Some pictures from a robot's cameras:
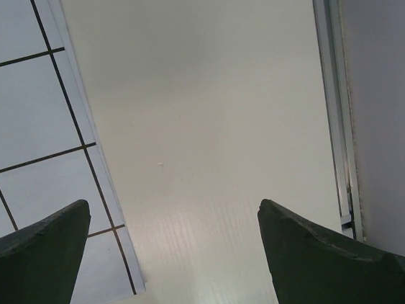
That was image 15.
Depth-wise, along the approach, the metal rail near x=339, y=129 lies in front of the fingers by 5.5 in.
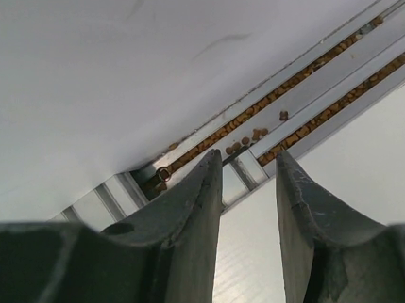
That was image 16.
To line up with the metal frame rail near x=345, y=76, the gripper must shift right.
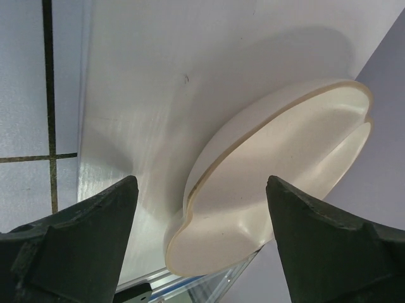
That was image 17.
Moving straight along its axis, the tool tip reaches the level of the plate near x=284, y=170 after 1.5 in.
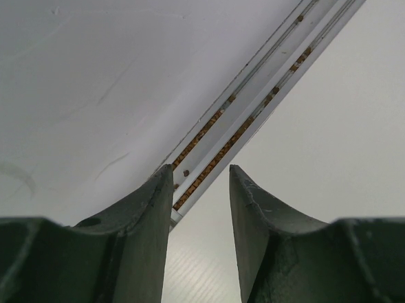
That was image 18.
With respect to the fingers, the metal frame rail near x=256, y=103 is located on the right.
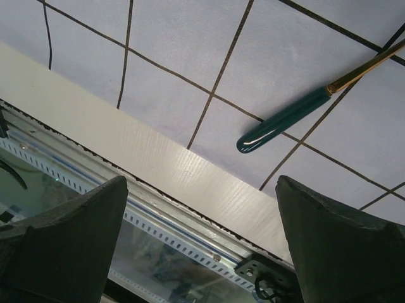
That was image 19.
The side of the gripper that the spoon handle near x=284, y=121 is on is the right.
